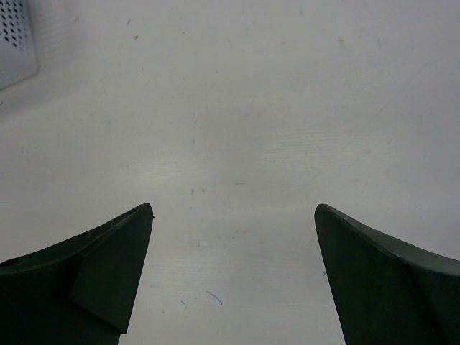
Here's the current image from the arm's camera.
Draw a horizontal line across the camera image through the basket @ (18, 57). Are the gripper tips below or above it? below
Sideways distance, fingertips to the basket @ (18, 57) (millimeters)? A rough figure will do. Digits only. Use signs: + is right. -302
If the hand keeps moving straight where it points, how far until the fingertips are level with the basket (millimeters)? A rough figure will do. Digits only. 295
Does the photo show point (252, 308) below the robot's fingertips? yes
